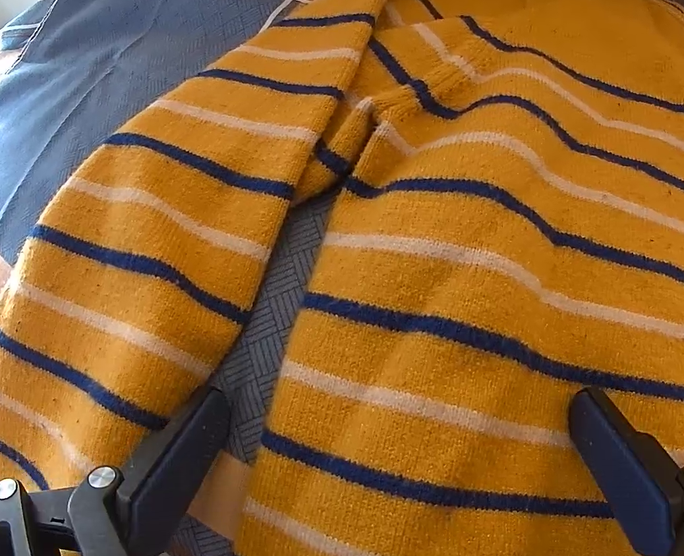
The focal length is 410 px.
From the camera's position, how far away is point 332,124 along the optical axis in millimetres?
133

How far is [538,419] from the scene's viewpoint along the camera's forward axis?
3.83 inches

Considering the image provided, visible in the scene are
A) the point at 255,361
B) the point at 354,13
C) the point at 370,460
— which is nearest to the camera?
the point at 370,460

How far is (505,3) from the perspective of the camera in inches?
6.45

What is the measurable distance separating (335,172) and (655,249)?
11.4cm

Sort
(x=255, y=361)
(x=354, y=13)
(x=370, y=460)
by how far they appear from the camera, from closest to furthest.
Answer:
(x=370, y=460) → (x=255, y=361) → (x=354, y=13)

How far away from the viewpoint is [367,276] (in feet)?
0.365

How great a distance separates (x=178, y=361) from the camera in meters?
0.109

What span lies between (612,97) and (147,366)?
195mm

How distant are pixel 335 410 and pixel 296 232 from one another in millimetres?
60

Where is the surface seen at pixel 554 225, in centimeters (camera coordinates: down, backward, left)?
(-1.6, -11.3, -6.6)

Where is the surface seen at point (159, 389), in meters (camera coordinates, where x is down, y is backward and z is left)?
(0.031, -0.104, 0.052)

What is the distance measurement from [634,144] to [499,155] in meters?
0.067

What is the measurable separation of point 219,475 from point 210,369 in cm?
3.3

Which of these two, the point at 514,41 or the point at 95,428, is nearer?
the point at 95,428

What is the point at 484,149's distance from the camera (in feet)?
0.374

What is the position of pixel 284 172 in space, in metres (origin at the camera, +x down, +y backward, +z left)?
(-0.033, -0.125, 0.019)

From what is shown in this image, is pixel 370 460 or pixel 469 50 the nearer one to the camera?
pixel 370 460

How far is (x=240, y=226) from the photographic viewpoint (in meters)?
0.125

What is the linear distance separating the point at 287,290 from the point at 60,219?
0.307ft

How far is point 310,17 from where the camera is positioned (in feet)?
0.496

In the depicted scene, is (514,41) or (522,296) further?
(514,41)

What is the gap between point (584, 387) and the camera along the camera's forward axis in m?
0.100
